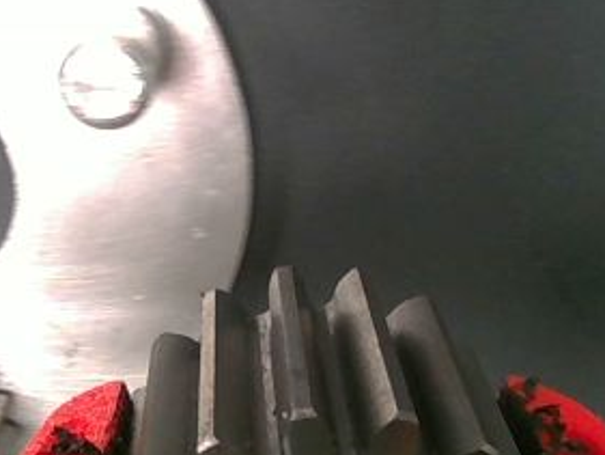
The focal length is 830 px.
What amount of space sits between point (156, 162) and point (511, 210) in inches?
2.84

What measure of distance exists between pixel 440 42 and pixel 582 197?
0.147ft

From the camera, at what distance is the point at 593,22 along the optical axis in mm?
154

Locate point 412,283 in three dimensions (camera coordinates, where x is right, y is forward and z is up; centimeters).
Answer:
(2.3, 17.6, -1.1)

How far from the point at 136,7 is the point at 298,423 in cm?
9.0

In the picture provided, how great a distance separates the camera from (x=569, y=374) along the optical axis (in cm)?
18.9

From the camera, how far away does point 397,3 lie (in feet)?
0.490

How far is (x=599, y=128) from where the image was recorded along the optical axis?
0.164 metres

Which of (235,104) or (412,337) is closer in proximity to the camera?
(412,337)

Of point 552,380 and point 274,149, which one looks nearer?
point 274,149

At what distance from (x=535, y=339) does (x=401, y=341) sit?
100 mm

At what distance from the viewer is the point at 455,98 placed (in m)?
0.158

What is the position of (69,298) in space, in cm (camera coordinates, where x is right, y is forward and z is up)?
(-4.7, 16.4, -1.4)

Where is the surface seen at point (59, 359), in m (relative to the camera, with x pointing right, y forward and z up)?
(-0.051, 0.170, -0.027)

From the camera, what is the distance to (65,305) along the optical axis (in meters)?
0.165

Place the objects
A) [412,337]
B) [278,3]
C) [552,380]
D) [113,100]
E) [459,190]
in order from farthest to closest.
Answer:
[552,380], [459,190], [278,3], [113,100], [412,337]

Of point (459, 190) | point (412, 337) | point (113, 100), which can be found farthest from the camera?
point (459, 190)

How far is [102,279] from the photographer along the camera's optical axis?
0.163 metres

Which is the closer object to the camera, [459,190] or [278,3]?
[278,3]

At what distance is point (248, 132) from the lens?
15.2cm

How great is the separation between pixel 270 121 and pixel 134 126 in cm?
2.6

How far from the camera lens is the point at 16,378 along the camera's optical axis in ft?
0.562
